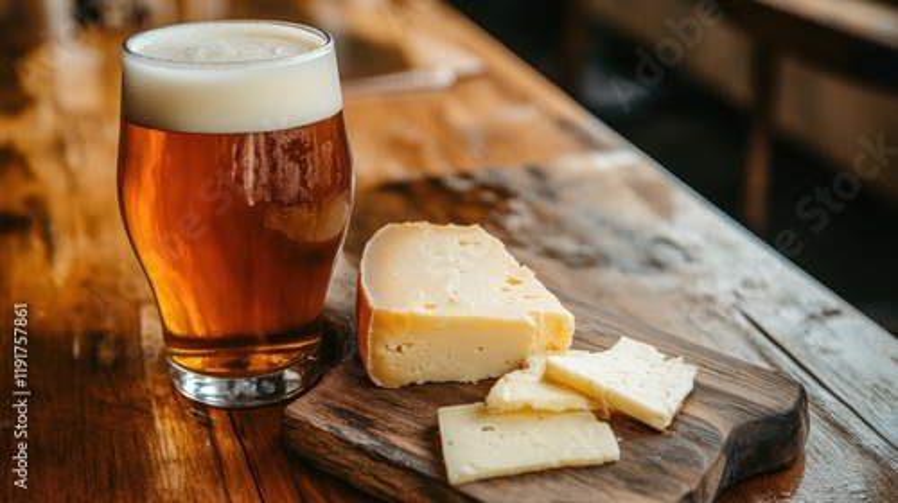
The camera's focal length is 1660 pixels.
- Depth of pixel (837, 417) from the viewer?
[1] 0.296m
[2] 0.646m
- [2]
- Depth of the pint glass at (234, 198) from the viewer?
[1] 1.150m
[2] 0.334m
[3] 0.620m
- [3]
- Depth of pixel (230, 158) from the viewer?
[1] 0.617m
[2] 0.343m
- [1]
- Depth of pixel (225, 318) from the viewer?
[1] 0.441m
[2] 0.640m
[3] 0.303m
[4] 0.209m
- [2]
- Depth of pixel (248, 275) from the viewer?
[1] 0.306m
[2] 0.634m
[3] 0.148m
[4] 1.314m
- [2]
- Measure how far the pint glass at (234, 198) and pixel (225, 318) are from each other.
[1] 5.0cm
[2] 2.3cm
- [1]
